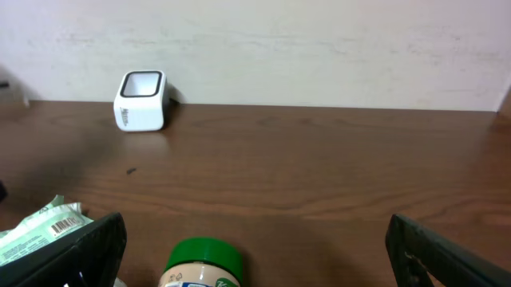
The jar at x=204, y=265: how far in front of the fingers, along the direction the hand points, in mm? 65 millimeters
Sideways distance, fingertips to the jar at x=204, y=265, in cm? 3.6 centimeters to the left
